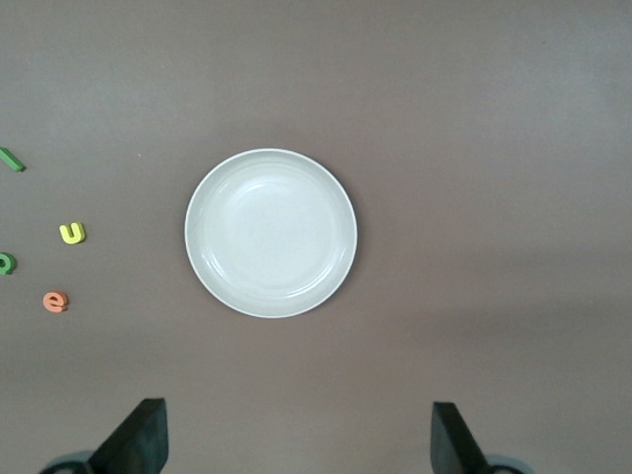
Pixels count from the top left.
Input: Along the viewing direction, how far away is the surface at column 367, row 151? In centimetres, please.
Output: 52.6 cm
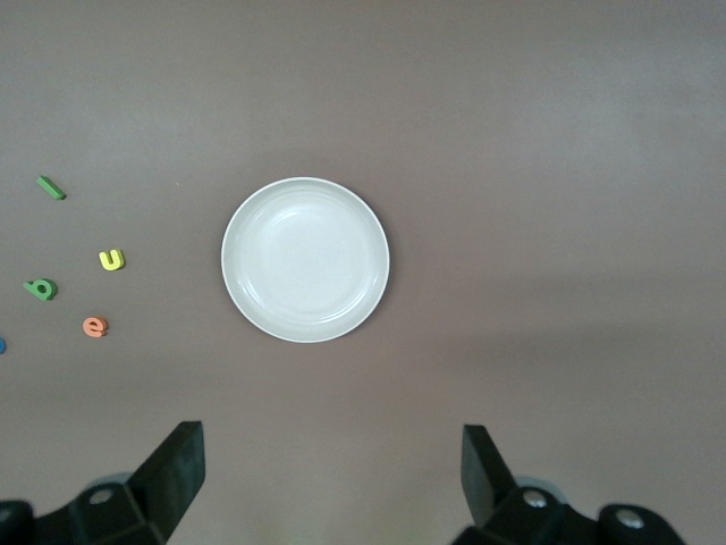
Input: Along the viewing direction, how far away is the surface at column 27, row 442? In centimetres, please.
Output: 59.1 cm
